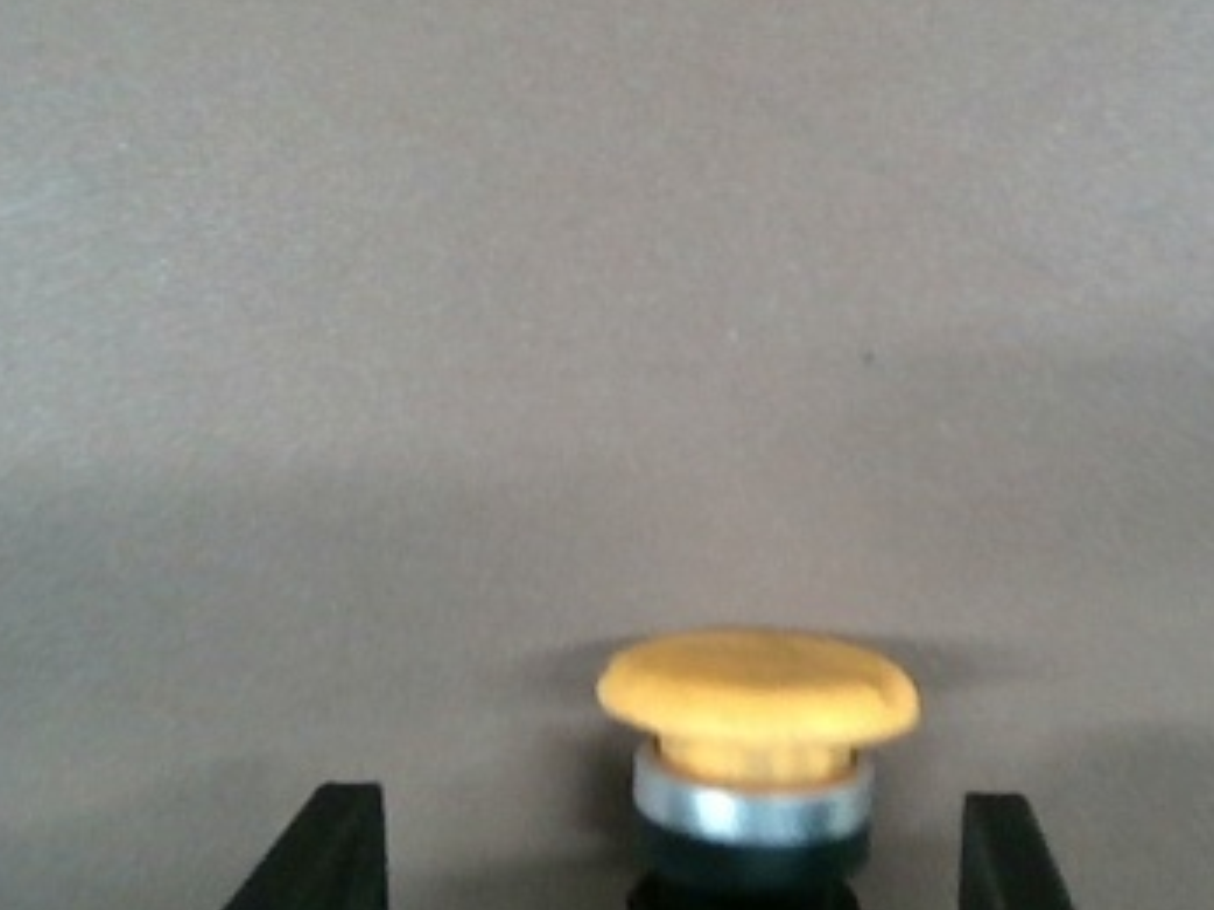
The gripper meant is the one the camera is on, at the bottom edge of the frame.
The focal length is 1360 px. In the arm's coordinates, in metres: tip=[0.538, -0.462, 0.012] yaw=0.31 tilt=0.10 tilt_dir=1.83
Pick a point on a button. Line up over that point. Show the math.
Button: at (757, 831)
Spot straight below the gripper: (670, 898)
Offset right in the picture ≈ 0.011 m
Offset up in the picture ≈ 0.011 m
Picture right, in the arm's axes = (cos(yaw), sin(yaw)) = (cos(0.31), sin(0.31)) = (0.952, 0.305)
Picture up, in the arm's axes = (-sin(yaw), cos(yaw)) = (-0.305, 0.952)
Move = offset right · picture right + offset up · picture up = 0.011 · (0.952, 0.305) + 0.011 · (-0.305, 0.952) = (0.007, 0.014) m
Target = tip + move = (0.538, -0.462) + (0.007, 0.014) = (0.545, -0.448) m
Distance to move = √(0.007² + 0.014²) = 0.016 m
Lined up already (within 0.02 m)? 0.016 < 0.02, so yes
